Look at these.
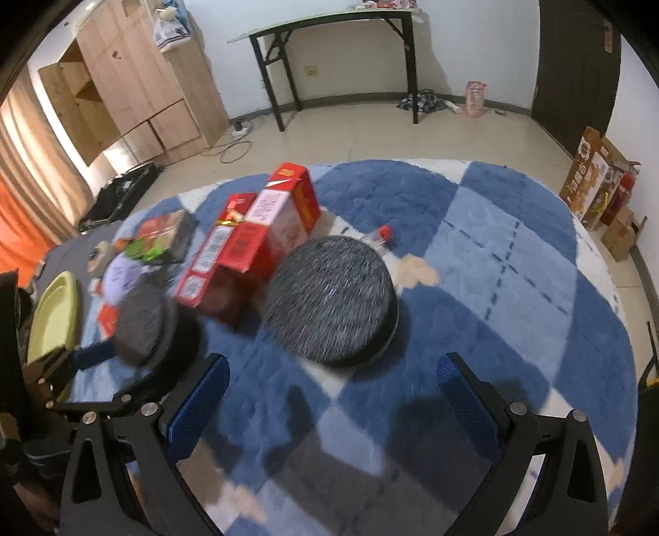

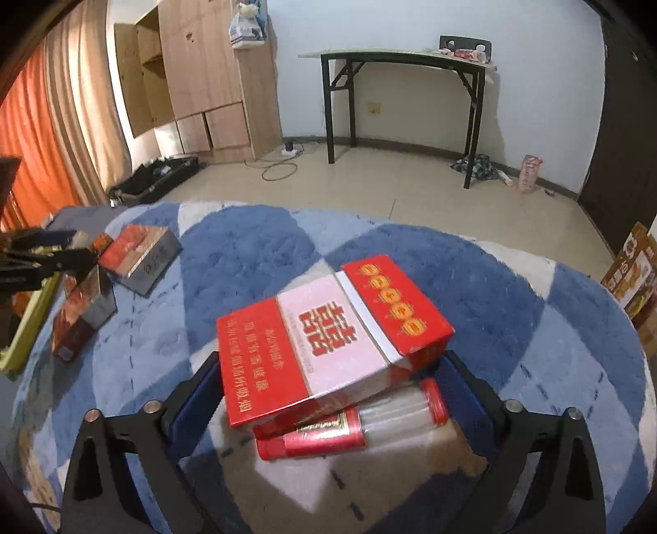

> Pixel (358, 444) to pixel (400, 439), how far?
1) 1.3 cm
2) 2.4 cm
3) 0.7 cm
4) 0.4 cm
2)
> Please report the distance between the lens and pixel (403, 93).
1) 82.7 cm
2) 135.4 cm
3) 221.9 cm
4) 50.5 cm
2)
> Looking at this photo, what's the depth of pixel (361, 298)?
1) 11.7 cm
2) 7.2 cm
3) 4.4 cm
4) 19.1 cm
1)
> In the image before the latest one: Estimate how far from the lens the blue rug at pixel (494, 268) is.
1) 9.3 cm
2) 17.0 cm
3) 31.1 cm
2)
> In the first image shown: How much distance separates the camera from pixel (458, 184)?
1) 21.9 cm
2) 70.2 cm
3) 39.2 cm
1)
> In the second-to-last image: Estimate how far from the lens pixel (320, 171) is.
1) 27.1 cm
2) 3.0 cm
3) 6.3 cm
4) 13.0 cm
1)
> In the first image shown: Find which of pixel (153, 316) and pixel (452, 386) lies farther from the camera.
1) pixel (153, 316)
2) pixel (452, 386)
1)
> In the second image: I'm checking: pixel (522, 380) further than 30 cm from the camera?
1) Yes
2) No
2)
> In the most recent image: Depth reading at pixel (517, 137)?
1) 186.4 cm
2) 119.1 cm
2)
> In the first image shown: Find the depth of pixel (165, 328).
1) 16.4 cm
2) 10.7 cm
1)
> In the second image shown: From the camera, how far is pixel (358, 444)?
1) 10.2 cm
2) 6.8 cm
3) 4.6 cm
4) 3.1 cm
1)
